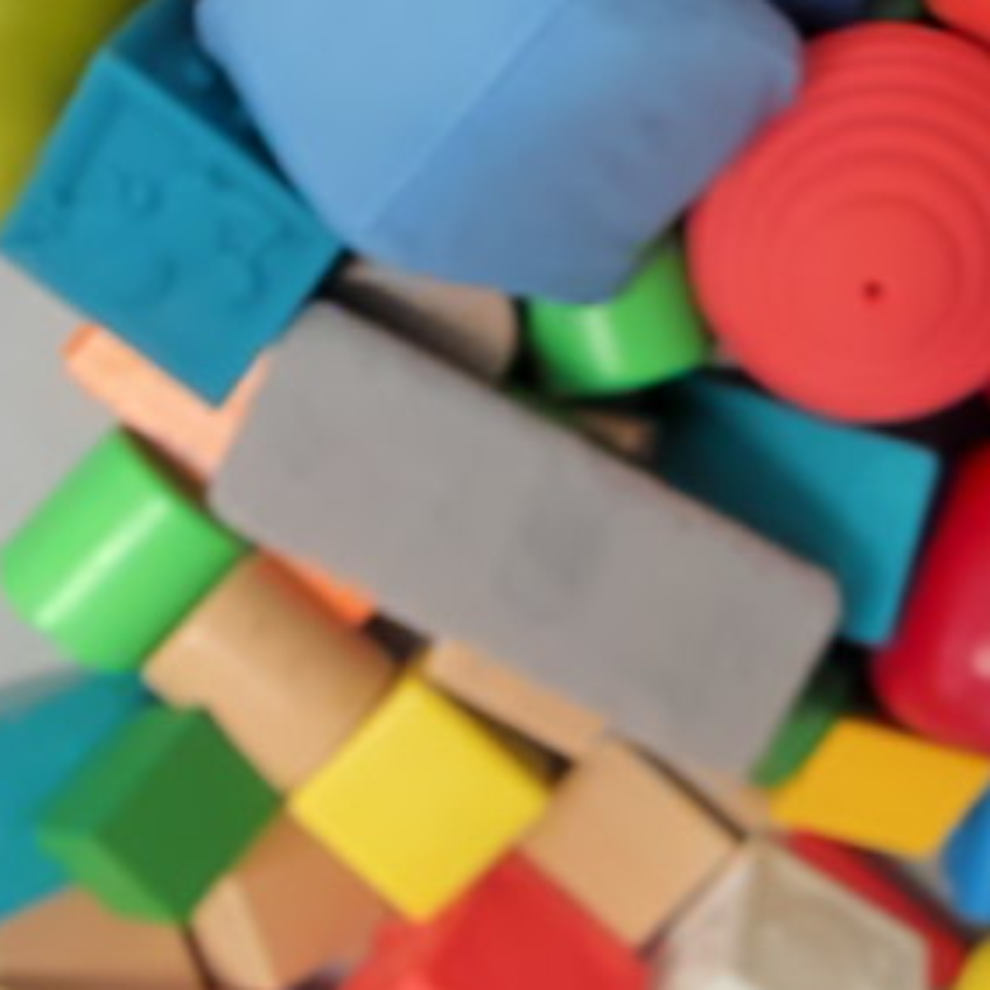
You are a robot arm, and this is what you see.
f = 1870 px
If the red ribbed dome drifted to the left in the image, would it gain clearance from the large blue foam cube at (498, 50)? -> No
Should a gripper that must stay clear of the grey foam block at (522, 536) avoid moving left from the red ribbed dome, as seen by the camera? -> Yes
